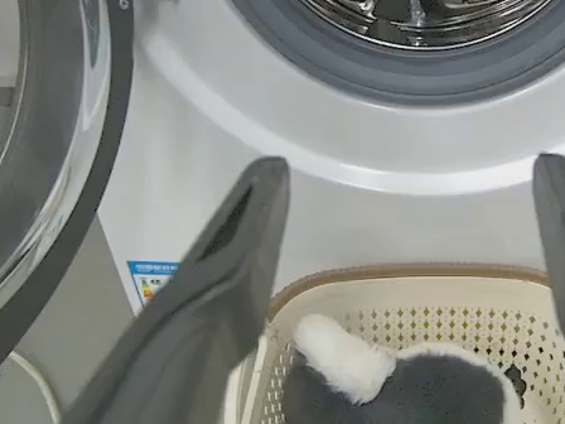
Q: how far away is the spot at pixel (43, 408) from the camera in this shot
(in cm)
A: 72.7 cm
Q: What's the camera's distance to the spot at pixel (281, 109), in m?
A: 0.536 m
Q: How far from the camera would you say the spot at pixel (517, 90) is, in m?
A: 0.475 m
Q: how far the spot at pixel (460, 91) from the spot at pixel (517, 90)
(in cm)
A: 4.7 cm
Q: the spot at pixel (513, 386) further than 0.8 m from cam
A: no
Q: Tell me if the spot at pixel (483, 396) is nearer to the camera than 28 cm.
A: no
